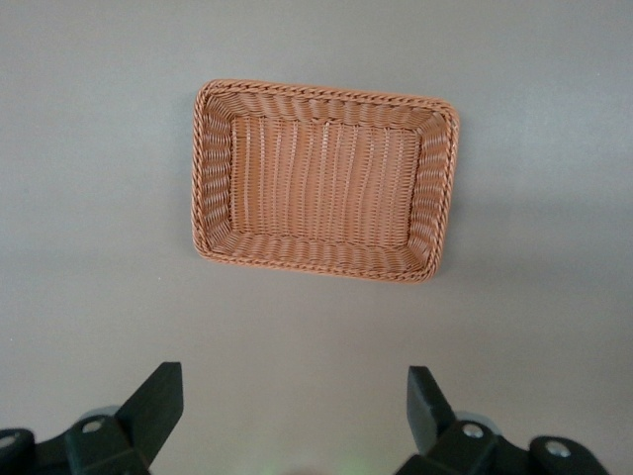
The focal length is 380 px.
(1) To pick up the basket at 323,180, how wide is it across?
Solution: ~24.0 centimeters.
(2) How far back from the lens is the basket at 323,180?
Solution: ~55.9 centimeters.
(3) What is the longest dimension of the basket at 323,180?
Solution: ~34.2 centimeters.
